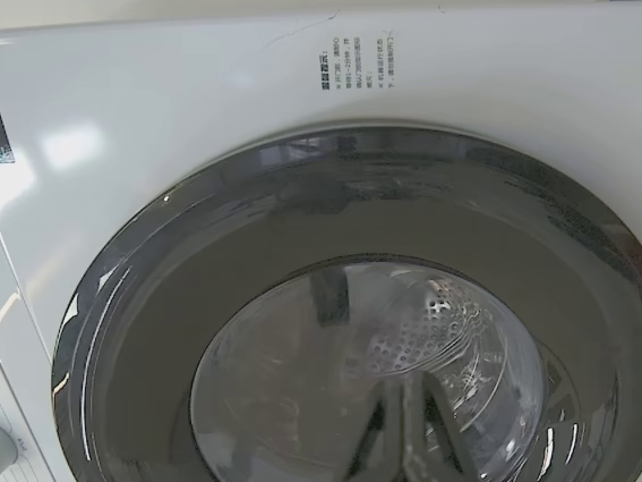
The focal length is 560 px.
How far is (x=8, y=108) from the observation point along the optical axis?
0.414 metres

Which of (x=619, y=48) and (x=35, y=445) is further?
(x=35, y=445)

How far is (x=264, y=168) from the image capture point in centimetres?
37.4

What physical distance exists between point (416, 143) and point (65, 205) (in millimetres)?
253

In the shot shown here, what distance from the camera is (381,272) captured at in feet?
1.500

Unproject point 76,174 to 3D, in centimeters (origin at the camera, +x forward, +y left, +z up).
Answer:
(42.4, 16.7, 4.3)

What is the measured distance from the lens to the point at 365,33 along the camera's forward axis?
389 millimetres

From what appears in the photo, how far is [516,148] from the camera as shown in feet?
1.341

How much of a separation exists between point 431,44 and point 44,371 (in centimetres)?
40.0

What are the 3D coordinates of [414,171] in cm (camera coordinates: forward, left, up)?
(37.3, -6.1, 4.4)

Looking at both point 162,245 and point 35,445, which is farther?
point 35,445

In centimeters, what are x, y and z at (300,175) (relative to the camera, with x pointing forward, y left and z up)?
(37.4, 1.2, 4.0)

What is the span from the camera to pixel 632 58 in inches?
15.63

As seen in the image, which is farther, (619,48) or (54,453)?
(54,453)

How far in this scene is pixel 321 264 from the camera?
400 mm

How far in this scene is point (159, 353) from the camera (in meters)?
0.422

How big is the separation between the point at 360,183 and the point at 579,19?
0.616 feet

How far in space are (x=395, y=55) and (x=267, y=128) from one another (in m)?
0.098

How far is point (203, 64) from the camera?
39.6 centimetres

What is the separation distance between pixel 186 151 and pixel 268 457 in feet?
0.941

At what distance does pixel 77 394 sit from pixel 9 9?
2.146 feet
